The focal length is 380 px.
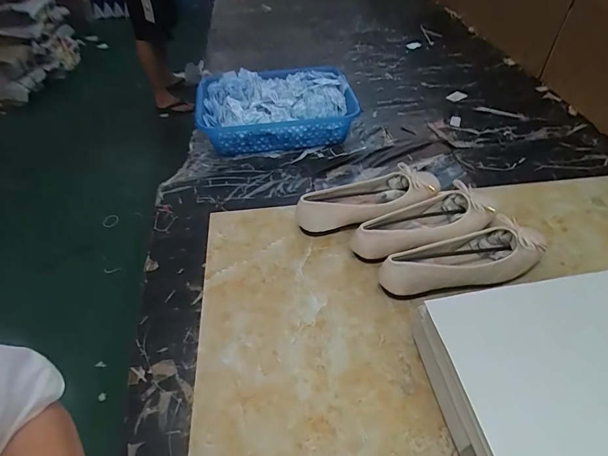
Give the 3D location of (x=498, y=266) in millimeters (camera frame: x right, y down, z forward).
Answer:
(257, 51, 495)

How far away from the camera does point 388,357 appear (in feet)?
1.476

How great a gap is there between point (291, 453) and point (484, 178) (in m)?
0.564

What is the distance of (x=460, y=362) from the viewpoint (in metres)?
0.418

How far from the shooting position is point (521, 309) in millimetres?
397

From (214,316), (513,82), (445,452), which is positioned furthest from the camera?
(513,82)

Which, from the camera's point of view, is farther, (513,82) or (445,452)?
(513,82)

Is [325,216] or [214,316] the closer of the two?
[214,316]

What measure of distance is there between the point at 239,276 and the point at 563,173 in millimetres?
606

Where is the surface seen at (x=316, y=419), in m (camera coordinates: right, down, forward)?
(0.013, 0.207, 0.405)

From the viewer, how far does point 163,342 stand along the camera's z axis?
1.596 feet

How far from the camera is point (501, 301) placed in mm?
399

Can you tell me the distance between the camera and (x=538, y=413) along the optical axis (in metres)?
0.400

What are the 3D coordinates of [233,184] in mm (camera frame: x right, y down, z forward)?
(-134, -83, 715)

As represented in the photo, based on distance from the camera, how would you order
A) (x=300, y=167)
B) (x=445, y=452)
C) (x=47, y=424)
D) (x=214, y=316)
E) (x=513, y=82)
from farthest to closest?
(x=513, y=82), (x=300, y=167), (x=214, y=316), (x=445, y=452), (x=47, y=424)

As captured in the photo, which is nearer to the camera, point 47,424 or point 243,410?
point 47,424

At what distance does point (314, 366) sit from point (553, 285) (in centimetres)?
27.8

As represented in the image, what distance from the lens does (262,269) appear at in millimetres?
551

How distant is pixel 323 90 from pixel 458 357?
23.25 inches

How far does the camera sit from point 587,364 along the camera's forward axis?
386mm

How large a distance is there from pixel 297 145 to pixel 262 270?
1.126 ft

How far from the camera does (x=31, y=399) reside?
304 mm

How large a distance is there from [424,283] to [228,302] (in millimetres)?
261
